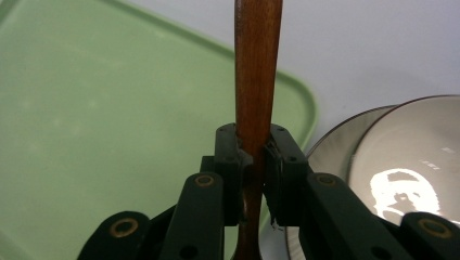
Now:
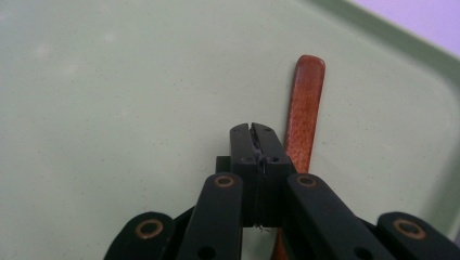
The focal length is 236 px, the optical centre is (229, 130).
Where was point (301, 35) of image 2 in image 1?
[208, 77]
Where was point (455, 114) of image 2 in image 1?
[301, 114]
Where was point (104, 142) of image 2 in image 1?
[107, 171]
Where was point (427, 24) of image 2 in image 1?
[292, 47]
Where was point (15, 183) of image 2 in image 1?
[69, 202]
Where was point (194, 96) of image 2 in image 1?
[150, 134]
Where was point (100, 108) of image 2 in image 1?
[100, 152]
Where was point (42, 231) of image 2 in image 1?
[90, 223]
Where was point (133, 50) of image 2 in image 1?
[109, 110]
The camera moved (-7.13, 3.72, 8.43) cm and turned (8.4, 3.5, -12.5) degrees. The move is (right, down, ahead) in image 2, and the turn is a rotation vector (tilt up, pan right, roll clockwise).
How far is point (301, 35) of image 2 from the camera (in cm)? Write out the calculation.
Same point in image 1: (208, 77)
Lens distortion: small
With the camera's turn undone = (208, 77) rotated by (-8.4, -3.5, 12.5) degrees = (202, 107)
Disparity in x = 202 - 301 = -99 px
Pixels from centre = 202 - 229 = -27 px
Depth = (focal length × move right - pixels from centre × move ahead) / disparity = (236 × (-7.13) - (-27) × 8.43) / (-99) = (-1682.68 - (-227.61)) / (-99) = -1455.07 / (-99) = 14.7 cm
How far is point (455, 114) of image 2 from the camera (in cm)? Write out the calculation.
Same point in image 1: (301, 114)
Lens distortion: small
With the camera's turn undone = (301, 114) rotated by (-8.4, -3.5, 12.5) degrees = (284, 163)
Disparity in x = 284 - 455 = -171 px
Pixels from centre = 284 - 229 = 55 px
Depth = (focal length × move right - pixels from centre × move ahead) / disparity = (236 × (-7.13) - 55 × 8.43) / (-171) = (-1682.68 - 463.65) / (-171) = -2146.33 / (-171) = 12.6 cm
